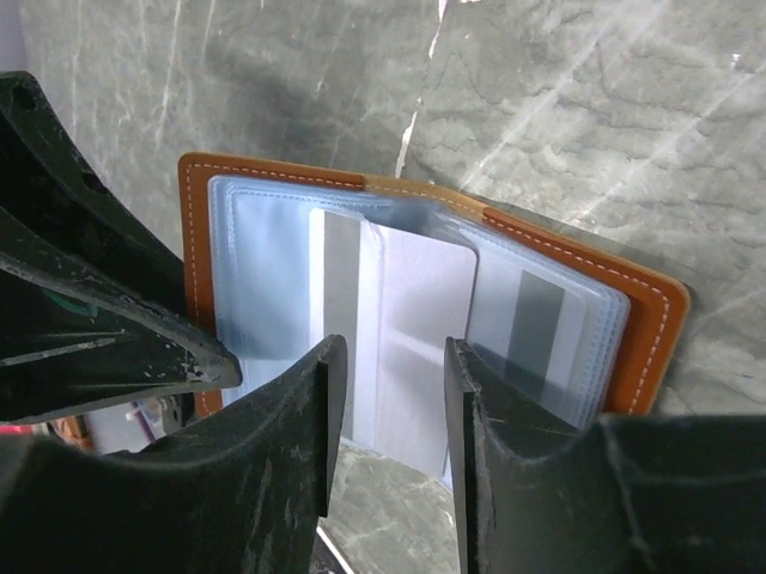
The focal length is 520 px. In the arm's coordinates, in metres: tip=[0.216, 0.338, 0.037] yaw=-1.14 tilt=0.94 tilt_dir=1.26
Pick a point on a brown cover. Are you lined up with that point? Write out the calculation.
Brown cover: pixel (657, 295)
Going straight down, the gripper lands at: (429, 336)
Error right in the picture ≈ 0.062 m
Error up in the picture ≈ 0.025 m
Picture right, in the arm's axes = (cos(yaw), sin(yaw)) = (cos(-1.14), sin(-1.14)) = (0.418, -0.909)
Picture up, in the arm's axes = (-sin(yaw), cos(yaw)) = (0.909, 0.418)
Move = error right × picture right + error up × picture up = 0.062 × (0.418, -0.909) + 0.025 × (0.909, 0.418) = (0.049, -0.046) m
New position = tip + move = (0.216, 0.338) + (0.049, -0.046) = (0.265, 0.292) m
Distance to move = √(0.049² + (-0.046)²) = 0.067 m
Lined up (within 0.02 m)? 0.067 ≥ 0.02, so no
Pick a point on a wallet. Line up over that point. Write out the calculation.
Wallet: pixel (378, 260)
Going straight down, the gripper lands at: (429, 336)
Error right in the picture ≈ -0.016 m
Error up in the picture ≈ 0.023 m
Picture right, in the arm's axes = (cos(yaw), sin(yaw)) = (cos(-1.14), sin(-1.14)) = (0.418, -0.909)
Picture up, in the arm's axes = (-sin(yaw), cos(yaw)) = (0.909, 0.418)
Move = error right × picture right + error up × picture up = -0.016 × (0.418, -0.909) + 0.023 × (0.909, 0.418) = (0.014, 0.024) m
New position = tip + move = (0.216, 0.338) + (0.014, 0.024) = (0.230, 0.362) m
Distance to move = √(0.014² + 0.024²) = 0.028 m
Lined up already (within 0.02 m)? 0.028 ≥ 0.02, so no
